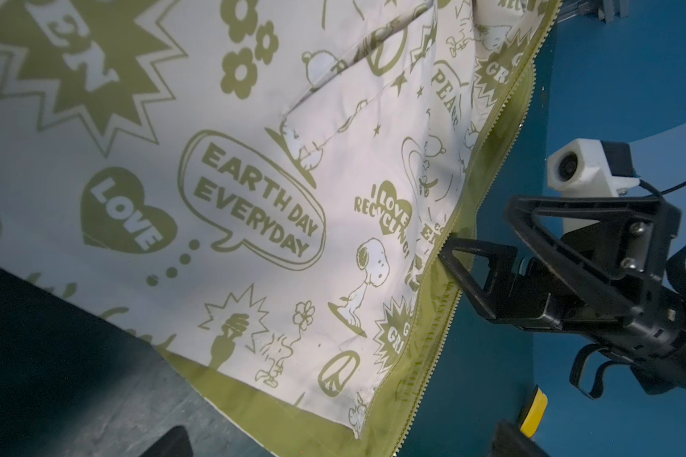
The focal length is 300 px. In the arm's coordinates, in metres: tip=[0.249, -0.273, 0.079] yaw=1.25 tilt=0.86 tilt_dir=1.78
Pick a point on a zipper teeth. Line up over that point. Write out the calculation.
Zipper teeth: at (552, 14)
Spot straight below the gripper: (247, 380)
Error right in the image ≈ 0.208 m
Error up in the image ≈ 0.209 m
Image right, in the arm's axes = (cos(yaw), sin(yaw)) = (cos(1.25), sin(1.25)) = (0.315, 0.949)
Image up, in the arm's axes = (-sin(yaw), cos(yaw)) = (-0.949, 0.315)
Move = error right × image right + error up × image up = 0.208 × (0.315, 0.949) + 0.209 × (-0.949, 0.315) = (-0.133, 0.263) m
Target = tip + move = (0.249, -0.273) + (-0.133, 0.263) = (0.116, -0.010) m
Distance to move = √((-0.133)² + 0.263²) = 0.295 m
Lined up before moving (within 0.02 m)? 0.295 ≥ 0.02, so no
